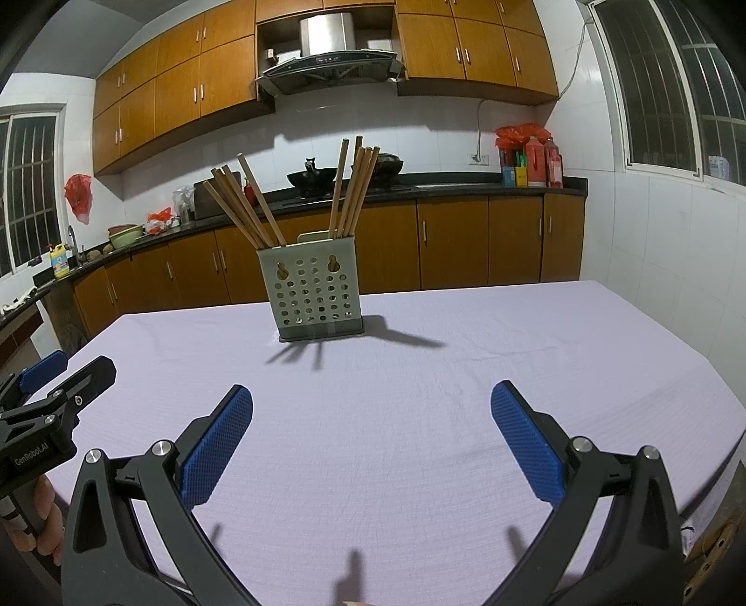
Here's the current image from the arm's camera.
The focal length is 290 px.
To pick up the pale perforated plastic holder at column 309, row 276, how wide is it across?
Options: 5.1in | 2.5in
5.1in
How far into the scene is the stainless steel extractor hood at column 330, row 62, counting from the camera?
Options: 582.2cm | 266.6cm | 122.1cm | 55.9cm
122.1cm
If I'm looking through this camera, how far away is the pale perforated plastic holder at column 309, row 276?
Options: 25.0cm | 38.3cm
38.3cm
